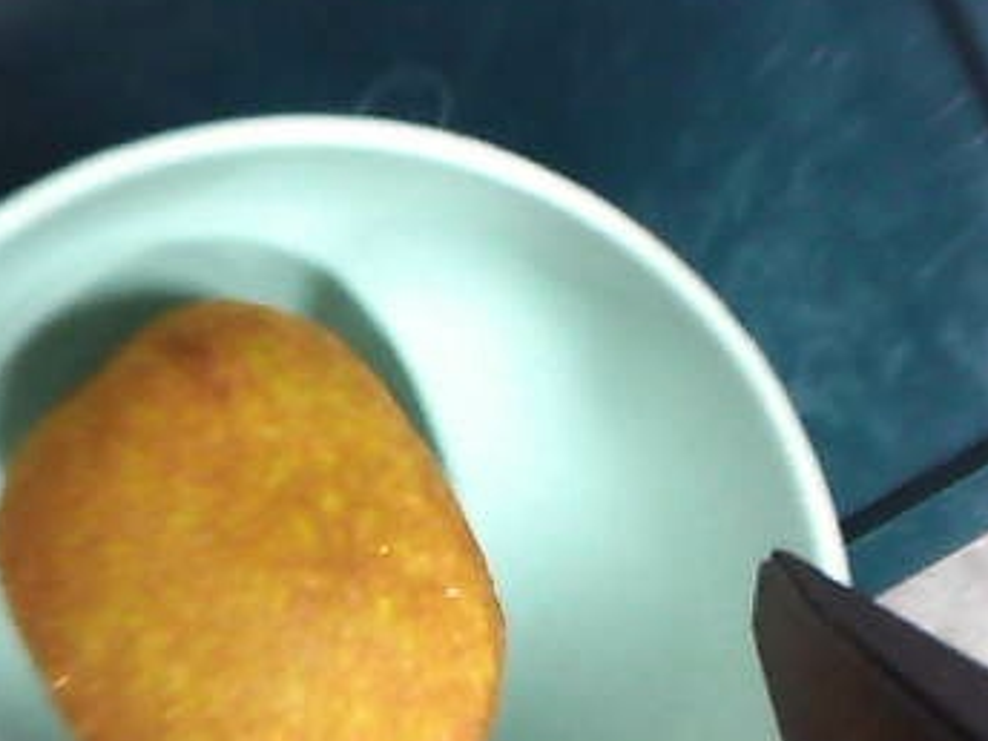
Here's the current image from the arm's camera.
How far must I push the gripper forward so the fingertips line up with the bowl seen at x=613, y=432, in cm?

For the fingertips to be even with the bowl seen at x=613, y=432, the arm must advance 5.5 cm.

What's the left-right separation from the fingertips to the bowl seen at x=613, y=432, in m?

Relative to the jaws, the side-to-side position of the bowl seen at x=613, y=432 is 0.038 m to the right.

